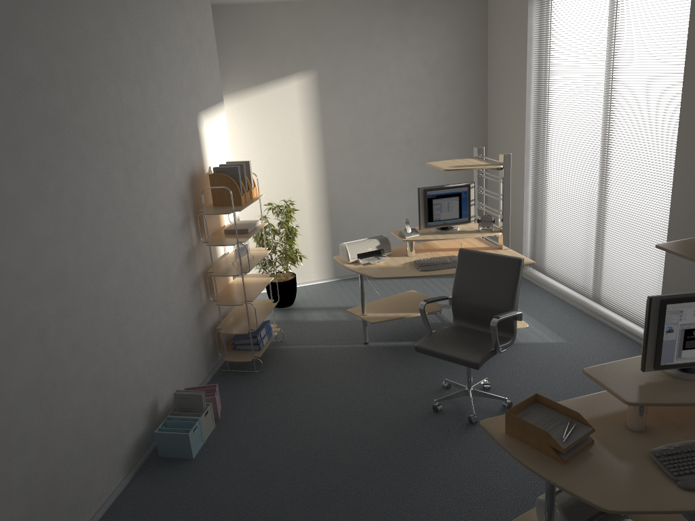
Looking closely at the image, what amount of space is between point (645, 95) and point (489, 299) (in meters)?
2.06

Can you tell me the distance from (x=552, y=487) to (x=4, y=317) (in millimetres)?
2594

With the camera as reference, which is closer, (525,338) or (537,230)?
(525,338)

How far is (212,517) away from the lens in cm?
342

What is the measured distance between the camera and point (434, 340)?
13.5 feet

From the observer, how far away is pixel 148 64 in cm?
408

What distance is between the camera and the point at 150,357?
13.4ft

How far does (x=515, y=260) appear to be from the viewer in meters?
4.09

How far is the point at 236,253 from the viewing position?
4.92 meters

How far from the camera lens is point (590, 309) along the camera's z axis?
5.59 meters

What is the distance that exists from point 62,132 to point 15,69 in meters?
0.40

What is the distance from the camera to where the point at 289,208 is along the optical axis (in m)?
6.12

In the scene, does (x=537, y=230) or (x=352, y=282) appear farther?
(x=352, y=282)

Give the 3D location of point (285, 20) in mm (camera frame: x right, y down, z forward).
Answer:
(-620, -2400, 6004)

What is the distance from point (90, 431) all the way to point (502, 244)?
353cm

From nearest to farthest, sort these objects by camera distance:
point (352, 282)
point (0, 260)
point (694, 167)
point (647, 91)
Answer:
point (0, 260) < point (694, 167) < point (647, 91) < point (352, 282)

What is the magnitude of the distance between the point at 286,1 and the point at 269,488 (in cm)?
455

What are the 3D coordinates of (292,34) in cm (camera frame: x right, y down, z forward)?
(-55, -227, 606)

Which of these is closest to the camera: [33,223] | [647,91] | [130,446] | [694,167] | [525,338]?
[33,223]

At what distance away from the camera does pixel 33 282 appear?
3.01 metres

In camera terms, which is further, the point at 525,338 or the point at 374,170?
the point at 374,170

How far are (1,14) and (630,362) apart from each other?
136 inches

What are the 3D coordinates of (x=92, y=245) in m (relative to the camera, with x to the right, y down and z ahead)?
(-1.47, -0.08, 3.47)
